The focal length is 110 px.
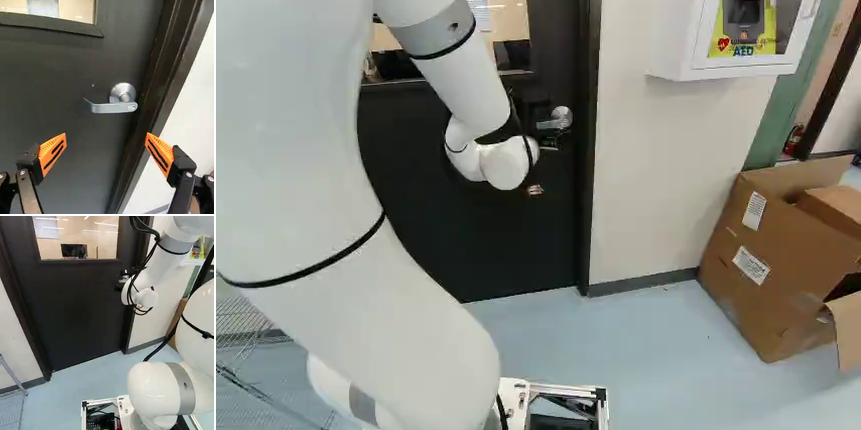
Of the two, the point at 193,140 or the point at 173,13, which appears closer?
the point at 173,13

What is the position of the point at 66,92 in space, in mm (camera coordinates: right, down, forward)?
(-108, -38, 283)

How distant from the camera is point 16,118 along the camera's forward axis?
0.273 meters

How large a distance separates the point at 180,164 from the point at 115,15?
11.63 inches

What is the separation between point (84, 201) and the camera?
584 millimetres

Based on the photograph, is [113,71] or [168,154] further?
[113,71]

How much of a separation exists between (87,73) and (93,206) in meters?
0.804

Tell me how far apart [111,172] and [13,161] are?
16.09 inches

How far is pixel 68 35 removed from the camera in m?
0.231

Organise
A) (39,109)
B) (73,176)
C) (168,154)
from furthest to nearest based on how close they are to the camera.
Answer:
(73,176), (39,109), (168,154)

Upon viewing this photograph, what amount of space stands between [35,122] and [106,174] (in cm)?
41.7

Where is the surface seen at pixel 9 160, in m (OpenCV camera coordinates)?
(-0.317, 0.176, 0.325)

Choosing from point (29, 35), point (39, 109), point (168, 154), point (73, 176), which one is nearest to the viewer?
point (168, 154)

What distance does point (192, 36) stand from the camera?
218 millimetres

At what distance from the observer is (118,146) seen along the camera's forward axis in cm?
44.0

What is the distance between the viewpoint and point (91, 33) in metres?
0.235

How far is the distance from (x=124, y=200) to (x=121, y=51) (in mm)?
663

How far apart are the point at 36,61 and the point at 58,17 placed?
0.101 metres

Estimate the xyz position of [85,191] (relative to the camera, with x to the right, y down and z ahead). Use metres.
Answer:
(-0.114, 0.446, 0.536)

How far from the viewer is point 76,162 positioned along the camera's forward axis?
0.415m

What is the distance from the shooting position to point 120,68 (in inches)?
11.66

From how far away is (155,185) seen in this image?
1.944 ft

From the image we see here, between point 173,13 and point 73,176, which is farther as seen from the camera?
point 73,176
